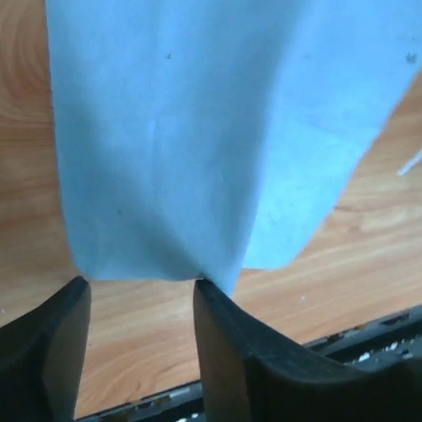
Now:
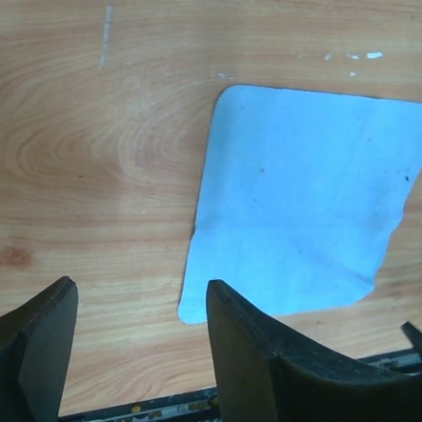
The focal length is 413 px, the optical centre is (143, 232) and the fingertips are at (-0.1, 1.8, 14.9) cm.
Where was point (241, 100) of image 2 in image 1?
out of view
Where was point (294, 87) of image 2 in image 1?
out of view
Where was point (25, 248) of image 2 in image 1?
out of view
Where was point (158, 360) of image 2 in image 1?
[141, 355]
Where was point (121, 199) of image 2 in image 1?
[4, 157]
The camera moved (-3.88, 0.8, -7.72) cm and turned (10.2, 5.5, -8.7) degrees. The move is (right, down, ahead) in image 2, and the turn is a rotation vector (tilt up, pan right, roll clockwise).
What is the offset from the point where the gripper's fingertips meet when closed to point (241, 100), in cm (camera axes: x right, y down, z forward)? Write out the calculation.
In image 1: out of view, so can't triangulate
Depth ≈ 18.9 cm
Right of the camera = (x - centre x) * depth / focal length = (241 - 143) * 18.9 / 413 = 4.5 cm
Down from the camera = (y - centre y) * depth / focal length = (100 - 232) * 18.9 / 413 = -6.0 cm
From the fingertips = (right, down, depth) - fingertips = (4.5, -6.0, 18.9) - (-0.1, 1.8, 14.9) = (4.6, -7.8, 4.0) cm
Would closing now pinch that exact spot? no
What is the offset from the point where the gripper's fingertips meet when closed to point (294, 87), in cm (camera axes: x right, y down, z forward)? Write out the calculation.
In image 1: out of view, so can't triangulate
Depth ≈ 19.4 cm
Right of the camera = (x - centre x) * depth / focal length = (294 - 143) * 19.4 / 413 = 7.1 cm
Down from the camera = (y - centre y) * depth / focal length = (87 - 232) * 19.4 / 413 = -6.8 cm
From the fingertips = (right, down, depth) - fingertips = (7.1, -6.8, 19.4) - (-0.1, 1.8, 14.9) = (7.2, -8.6, 4.5) cm
Would closing now pinch that exact spot? no
